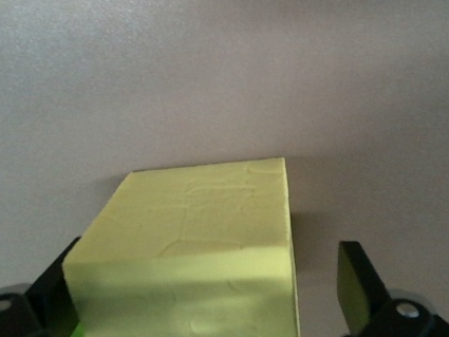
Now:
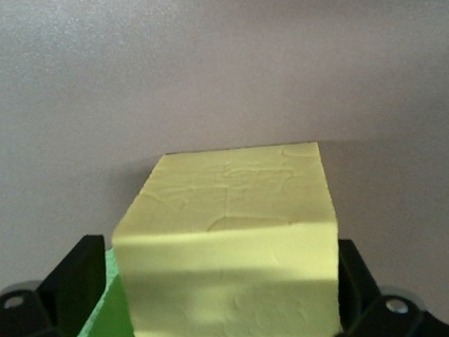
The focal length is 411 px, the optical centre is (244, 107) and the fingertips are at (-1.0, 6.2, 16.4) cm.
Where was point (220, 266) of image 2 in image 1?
[172, 291]
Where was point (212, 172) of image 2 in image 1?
[175, 191]
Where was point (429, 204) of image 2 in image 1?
[401, 217]
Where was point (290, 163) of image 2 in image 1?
[253, 180]
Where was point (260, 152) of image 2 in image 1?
[225, 169]
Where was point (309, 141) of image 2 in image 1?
[276, 156]
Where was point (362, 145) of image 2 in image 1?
[331, 159]
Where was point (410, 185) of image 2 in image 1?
[381, 199]
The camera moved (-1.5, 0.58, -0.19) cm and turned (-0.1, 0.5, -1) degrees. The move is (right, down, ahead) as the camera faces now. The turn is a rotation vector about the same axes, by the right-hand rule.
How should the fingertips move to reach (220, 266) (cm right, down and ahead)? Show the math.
In image 1: (172, 291)
Lens distortion: small
Corrected for the turn = (172, 291) rotated by (0.1, -0.5, 1) degrees = (165, 289)
Disparity in x = 165 − 220 = -55 px
Pixels from centre = 165 − 244 = -79 px
Depth = (focal length × move right − pixels from centre × move ahead) ÷ disparity = (411 × (-1.5) − (-79) × (-0.19)) ÷ (-55) = (-616.5 − 15.01) ÷ (-55) = -631.51 ÷ (-55) = 11.5 cm
Right of the camera = (x − centre x) × depth ÷ focal length = (220 − 244) × 11.5 ÷ 411 = -0.7 cm
Down from the camera = (y − centre y) × depth ÷ focal length = (266 − 107) × 11.5 ÷ 411 = 4.4 cm
Offset = (right, down, depth) − fingertips = (-0.7, 4.4, 11.5) − (-1.0, 6.2, 16.4) = (0.3, -1.8, -4.9) cm
Would the fingertips close on that exact spot? no
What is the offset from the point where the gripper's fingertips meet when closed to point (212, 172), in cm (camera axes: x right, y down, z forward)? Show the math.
In image 1: (175, 191)
Lens distortion: small
Corrected for the turn = (175, 191) rotated by (0.1, -0.5, 1) degrees = (170, 189)
Disparity in x = 170 − 212 = -42 px
Pixels from centre = 170 − 244 = -74 px
Depth = (focal length × move right − pixels from centre × move ahead) ÷ disparity = (411 × (-1.5) − (-74) × (-0.19)) ÷ (-42) = (-616.5 − 14.06) ÷ (-42) = -630.56 ÷ (-42) = 15.0 cm
Right of the camera = (x − centre x) × depth ÷ focal length = (212 − 244) × 15.0 ÷ 411 = -1.2 cm
Down from the camera = (y − centre y) × depth ÷ focal length = (172 − 107) × 15.0 ÷ 411 = 2.4 cm
Offset = (right, down, depth) − fingertips = (-1.2, 2.4, 15.0) − (-1.0, 6.2, 16.4) = (-0.2, -3.8, -1.4) cm
Would the fingertips close on that exact spot? no
